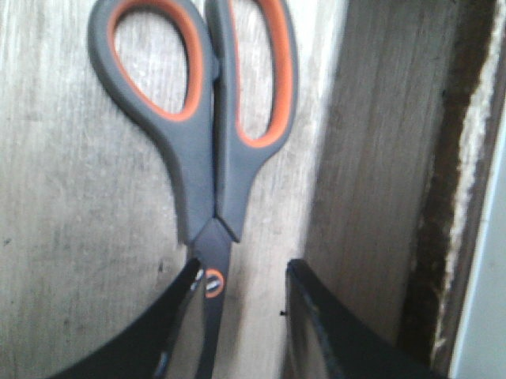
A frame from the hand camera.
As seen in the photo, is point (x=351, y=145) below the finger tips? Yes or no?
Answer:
no
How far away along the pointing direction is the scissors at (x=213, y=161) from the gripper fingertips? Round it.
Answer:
around 2 inches
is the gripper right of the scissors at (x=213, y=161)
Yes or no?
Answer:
yes
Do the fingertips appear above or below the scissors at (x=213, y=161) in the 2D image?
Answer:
below
